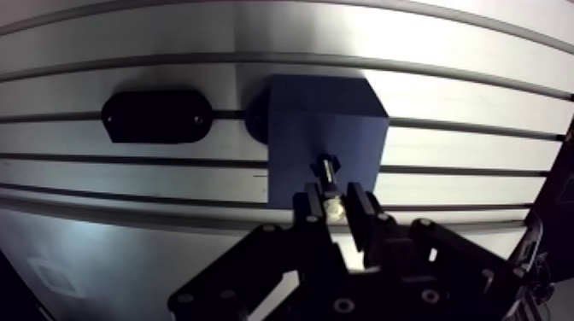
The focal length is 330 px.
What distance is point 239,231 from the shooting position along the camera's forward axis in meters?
0.34

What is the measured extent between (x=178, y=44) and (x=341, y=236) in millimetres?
249

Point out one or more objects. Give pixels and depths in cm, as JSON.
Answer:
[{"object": "blue block", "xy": [299, 141], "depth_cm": 20.3}]

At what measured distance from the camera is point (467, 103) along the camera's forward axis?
253 millimetres

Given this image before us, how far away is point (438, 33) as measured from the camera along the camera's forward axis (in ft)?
0.72

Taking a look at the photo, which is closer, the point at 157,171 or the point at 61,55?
the point at 61,55

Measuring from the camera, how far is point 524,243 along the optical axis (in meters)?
0.34

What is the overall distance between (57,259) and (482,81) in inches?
22.49

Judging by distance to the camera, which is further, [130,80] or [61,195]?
[61,195]

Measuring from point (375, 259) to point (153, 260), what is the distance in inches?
12.76

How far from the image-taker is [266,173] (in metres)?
0.31

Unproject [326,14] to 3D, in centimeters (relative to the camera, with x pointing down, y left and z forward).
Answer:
(-11.0, -3.8, 22.0)

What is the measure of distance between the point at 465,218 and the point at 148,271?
40.0 cm

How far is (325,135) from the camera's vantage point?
200 mm

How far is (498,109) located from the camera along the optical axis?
252 millimetres

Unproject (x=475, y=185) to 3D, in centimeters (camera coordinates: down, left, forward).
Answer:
(2.4, -21.6, 30.5)

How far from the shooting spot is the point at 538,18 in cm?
19.8

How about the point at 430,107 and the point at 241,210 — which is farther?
the point at 241,210
